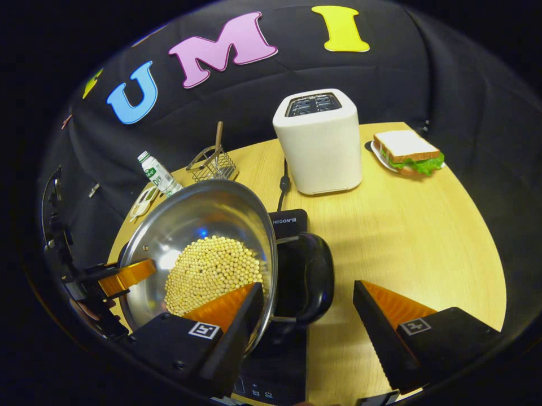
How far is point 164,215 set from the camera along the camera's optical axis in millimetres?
290

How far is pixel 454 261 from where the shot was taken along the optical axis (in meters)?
0.137

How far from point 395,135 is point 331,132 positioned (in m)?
0.209

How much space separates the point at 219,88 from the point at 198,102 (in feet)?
0.373

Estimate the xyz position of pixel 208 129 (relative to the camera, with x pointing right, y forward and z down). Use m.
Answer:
(-0.292, 0.711, -0.363)

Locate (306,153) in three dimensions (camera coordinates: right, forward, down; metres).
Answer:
(0.051, 0.259, -0.085)

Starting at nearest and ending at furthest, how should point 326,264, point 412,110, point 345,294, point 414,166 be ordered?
point 326,264, point 345,294, point 414,166, point 412,110

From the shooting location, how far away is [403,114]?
1.775ft

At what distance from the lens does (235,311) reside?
98mm

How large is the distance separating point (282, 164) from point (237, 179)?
0.133 metres

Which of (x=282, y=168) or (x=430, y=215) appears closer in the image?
(x=430, y=215)

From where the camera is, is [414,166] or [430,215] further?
[414,166]

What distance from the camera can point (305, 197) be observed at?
0.346 meters

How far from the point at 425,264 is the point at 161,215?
433mm

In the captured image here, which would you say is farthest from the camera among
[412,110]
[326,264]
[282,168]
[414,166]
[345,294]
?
[412,110]

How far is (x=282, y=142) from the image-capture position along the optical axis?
261 mm

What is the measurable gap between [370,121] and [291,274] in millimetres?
741

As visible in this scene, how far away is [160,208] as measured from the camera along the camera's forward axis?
0.936 feet

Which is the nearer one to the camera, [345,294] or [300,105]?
[345,294]

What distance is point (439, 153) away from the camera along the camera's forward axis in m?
0.216

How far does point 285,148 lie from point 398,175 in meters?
0.230

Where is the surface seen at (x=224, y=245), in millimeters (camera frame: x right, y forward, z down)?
(-75, 271, 74)

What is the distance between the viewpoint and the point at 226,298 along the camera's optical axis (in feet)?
0.389
